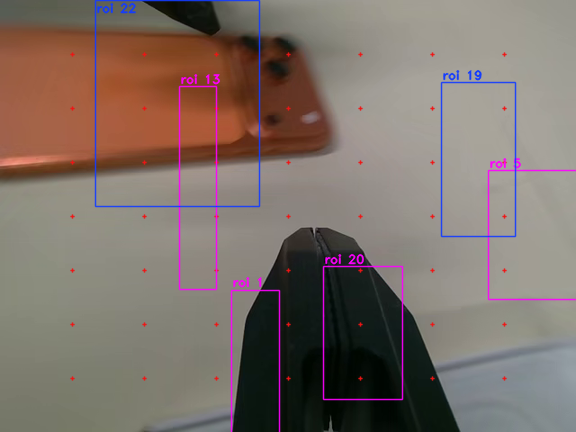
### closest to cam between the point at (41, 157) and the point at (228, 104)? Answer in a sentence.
Between the point at (41, 157) and the point at (228, 104), the one closer to the camera is the point at (41, 157).

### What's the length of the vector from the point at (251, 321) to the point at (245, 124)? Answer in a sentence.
The 3D distance between the point at (251, 321) and the point at (245, 124) comes to 133 mm.

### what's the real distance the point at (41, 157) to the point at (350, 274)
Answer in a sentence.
The 3D distance between the point at (41, 157) and the point at (350, 274) comes to 144 mm.

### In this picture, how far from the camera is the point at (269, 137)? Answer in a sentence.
The point at (269, 137) sits 179 mm from the camera.

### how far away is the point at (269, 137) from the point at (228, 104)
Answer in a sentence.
The distance of the point at (228, 104) from the point at (269, 137) is about 29 mm.

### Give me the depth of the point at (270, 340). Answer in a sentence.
From the look of it, the point at (270, 340) is 61 mm from the camera.

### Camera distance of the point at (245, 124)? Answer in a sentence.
From the viewpoint of this photo, the point at (245, 124) is 181 mm away.

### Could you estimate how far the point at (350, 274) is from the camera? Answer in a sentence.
From the lens, the point at (350, 274) is about 71 mm away.

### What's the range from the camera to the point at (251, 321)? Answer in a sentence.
From the lens, the point at (251, 321) is about 66 mm away.

